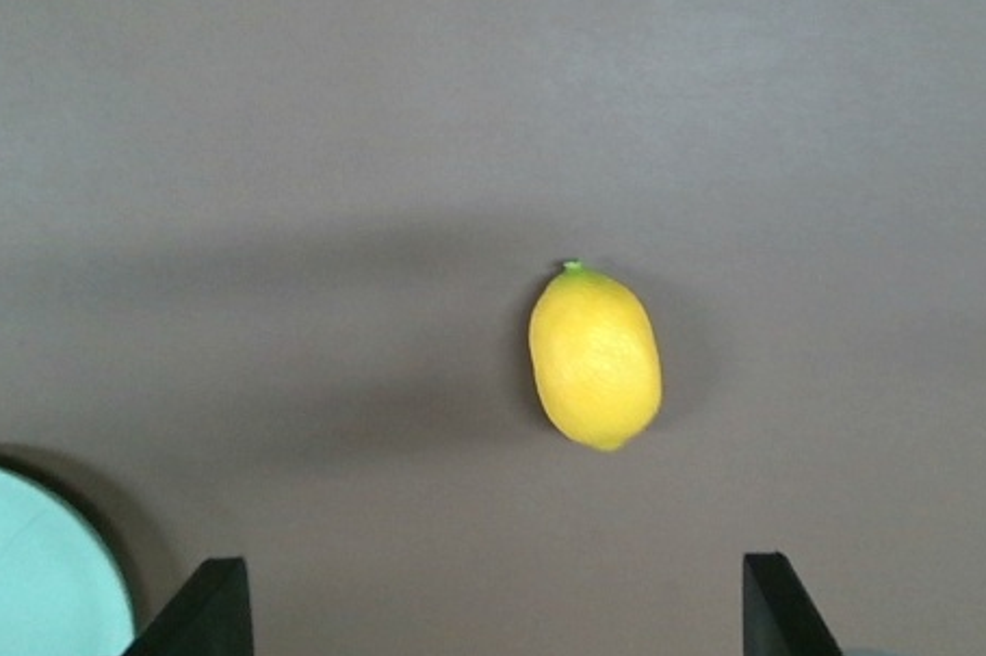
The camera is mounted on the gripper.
### State the distance between the gripper fingertips and the lemon. Measure in centimeters. Answer in JSON.
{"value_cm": 20.7}

